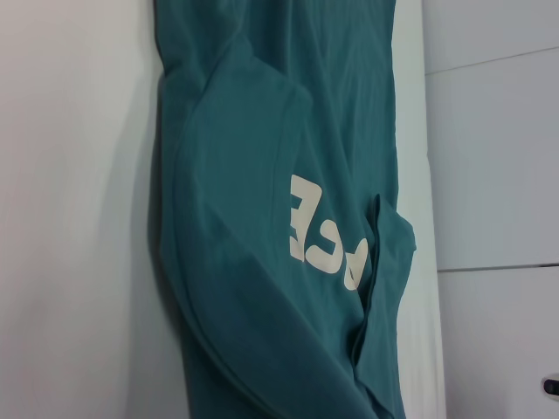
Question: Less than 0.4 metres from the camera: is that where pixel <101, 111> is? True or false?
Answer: True.

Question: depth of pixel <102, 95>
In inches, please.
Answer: 7.6 inches.

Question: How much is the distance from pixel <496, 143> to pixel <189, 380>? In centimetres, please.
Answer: 84.6 centimetres.

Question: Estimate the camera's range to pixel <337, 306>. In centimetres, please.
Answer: 38.6 centimetres.

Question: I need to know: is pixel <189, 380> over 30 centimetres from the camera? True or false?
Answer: False.

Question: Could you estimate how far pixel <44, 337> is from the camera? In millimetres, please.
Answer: 160 millimetres.

